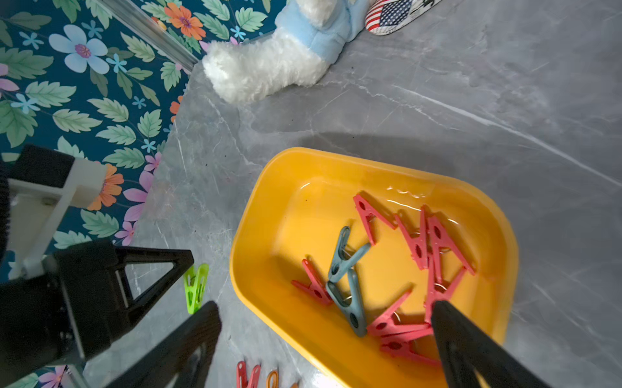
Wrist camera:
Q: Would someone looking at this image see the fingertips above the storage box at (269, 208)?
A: no
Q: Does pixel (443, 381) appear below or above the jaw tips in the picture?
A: below
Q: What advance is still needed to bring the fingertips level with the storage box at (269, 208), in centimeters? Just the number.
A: 17.3
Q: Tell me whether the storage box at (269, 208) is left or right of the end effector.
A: left
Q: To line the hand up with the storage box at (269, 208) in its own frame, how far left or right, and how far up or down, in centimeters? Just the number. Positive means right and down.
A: [-6.6, 5.6]
